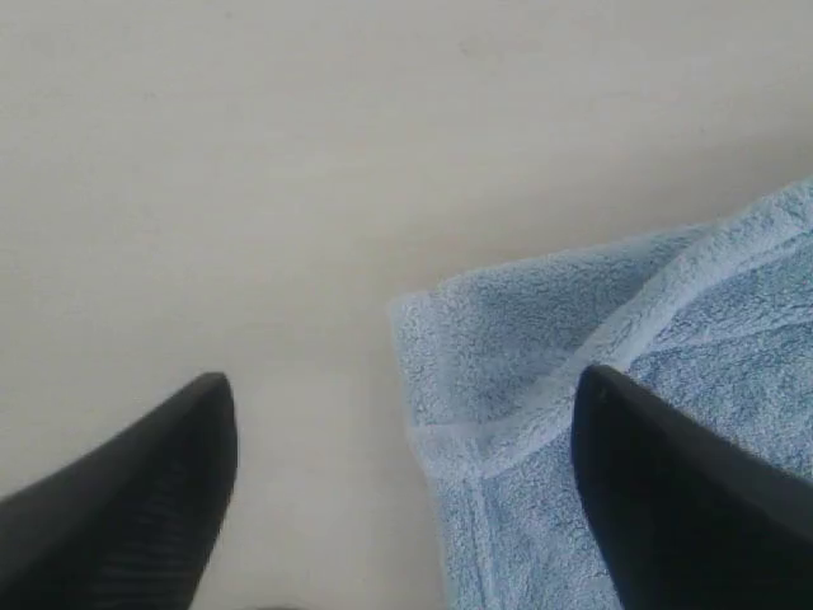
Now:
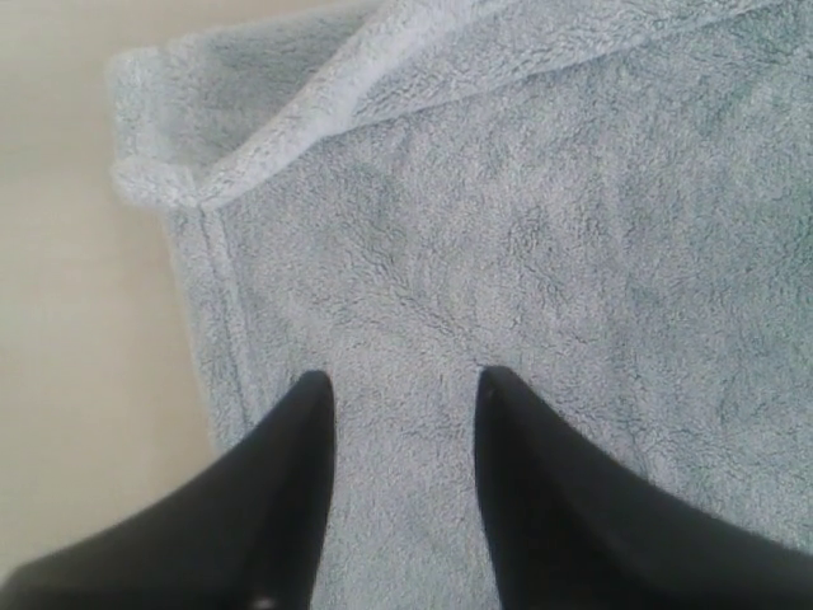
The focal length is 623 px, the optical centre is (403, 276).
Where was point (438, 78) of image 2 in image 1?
[692, 325]
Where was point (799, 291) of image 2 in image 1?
out of view
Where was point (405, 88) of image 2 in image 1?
[659, 333]
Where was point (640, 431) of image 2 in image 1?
out of view
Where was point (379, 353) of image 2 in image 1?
hidden
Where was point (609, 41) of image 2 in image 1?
out of view
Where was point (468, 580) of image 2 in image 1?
out of view
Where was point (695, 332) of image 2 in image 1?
out of view
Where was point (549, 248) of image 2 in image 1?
hidden
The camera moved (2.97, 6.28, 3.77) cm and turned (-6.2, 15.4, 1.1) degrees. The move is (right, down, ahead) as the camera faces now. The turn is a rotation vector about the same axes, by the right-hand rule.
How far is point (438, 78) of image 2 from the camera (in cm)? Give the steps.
Same point in image 1: (692, 325)
Lens distortion: small
Without the rotation = (692, 325) rotated by (6.2, -15.4, -1.1) degrees = (507, 252)
Disparity in y = 252 − 78 = 174 px
Pixels from centre = 252 − 276 = -24 px
Depth = (focal length × move down − pixels from centre × move ahead) ÷ disparity = (623 × 6.28 − (-24) × 3.77) ÷ 174 = (3912.44 − (-90.48)) ÷ 174 = 4002.92 ÷ 174 = 23.0 cm
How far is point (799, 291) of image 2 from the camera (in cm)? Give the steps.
Same point in image 1: out of view, so can't triangulate
Depth ≈ 23.1 cm
